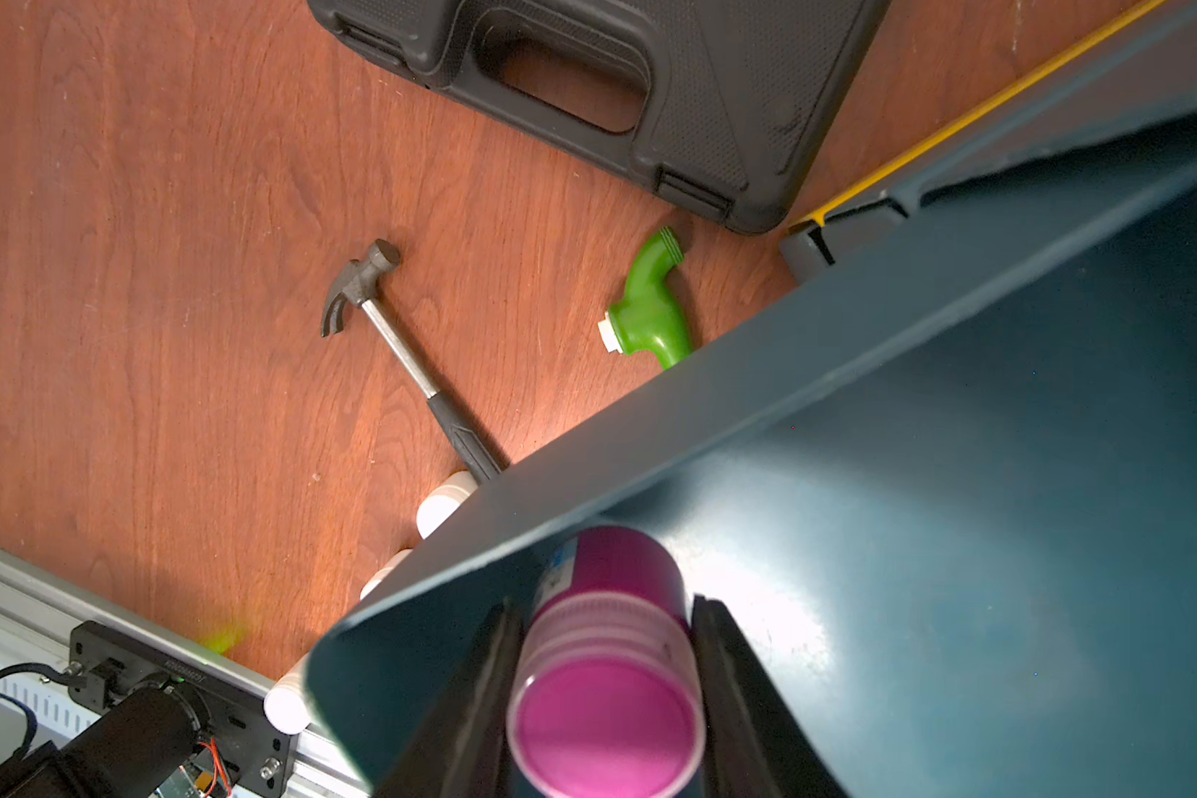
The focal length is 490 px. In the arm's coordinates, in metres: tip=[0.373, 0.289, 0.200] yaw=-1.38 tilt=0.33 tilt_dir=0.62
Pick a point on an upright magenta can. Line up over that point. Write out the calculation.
Upright magenta can: pixel (608, 727)
Where the gripper would land: (617, 636)
Error right in the picture ≈ 0.002 m
Error up in the picture ≈ 0.007 m (measured in the arm's xy plane; from this camera angle, the point appears below the landing spot)
Picture right, in the arm's axes = (cos(yaw), sin(yaw)) = (cos(-1.38), sin(-1.38)) = (0.190, -0.982)
Picture up, in the arm's axes = (-sin(yaw), cos(yaw)) = (0.982, 0.190)
Move = error right × picture right + error up × picture up = 0.002 × (0.190, -0.982) + 0.007 × (0.982, 0.190) = (0.007, -0.001) m
New position = tip + move = (0.373, 0.289) + (0.007, -0.001) = (0.380, 0.288) m
Length of the move = √(0.007² + (-0.001)²) = 0.007 m
Lined up already (within 0.02 m)? 0.007 < 0.02, so yes
